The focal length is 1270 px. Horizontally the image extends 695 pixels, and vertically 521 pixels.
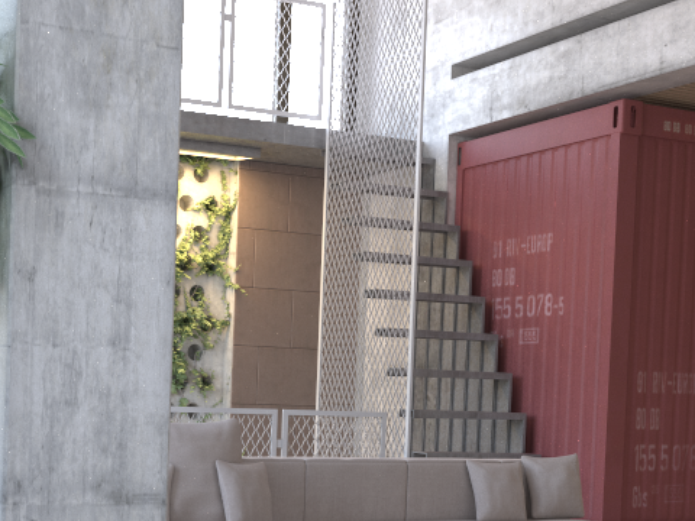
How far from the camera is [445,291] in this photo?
10.5m

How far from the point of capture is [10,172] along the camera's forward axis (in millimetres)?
2877

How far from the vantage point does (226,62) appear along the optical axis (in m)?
11.2

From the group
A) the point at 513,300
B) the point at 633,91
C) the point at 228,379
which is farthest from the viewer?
the point at 228,379

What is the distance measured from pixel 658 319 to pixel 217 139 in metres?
3.60

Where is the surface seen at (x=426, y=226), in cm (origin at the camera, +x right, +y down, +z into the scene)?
(61, -25, 1025)

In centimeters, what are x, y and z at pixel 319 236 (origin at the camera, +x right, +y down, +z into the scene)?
(-26, -20, 1133)

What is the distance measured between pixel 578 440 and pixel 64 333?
6708mm

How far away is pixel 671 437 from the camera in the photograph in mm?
9168

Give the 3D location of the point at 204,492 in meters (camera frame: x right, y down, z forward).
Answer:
(-0.68, 1.10, 5.95)

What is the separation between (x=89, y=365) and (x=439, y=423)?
25.2 feet

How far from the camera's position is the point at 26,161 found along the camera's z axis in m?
2.88

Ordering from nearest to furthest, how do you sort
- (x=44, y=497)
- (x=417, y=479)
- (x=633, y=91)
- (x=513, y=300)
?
(x=44, y=497), (x=417, y=479), (x=633, y=91), (x=513, y=300)

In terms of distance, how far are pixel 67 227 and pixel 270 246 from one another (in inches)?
321

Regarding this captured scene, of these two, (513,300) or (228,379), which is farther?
(228,379)

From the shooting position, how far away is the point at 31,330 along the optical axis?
285 centimetres

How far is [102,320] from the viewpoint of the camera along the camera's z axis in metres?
2.94

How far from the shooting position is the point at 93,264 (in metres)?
2.94

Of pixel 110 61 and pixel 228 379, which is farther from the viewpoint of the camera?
pixel 228 379

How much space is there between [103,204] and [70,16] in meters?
0.43

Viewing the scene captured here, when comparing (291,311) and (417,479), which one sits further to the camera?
(291,311)

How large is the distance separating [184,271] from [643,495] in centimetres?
422

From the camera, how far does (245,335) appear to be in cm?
1089
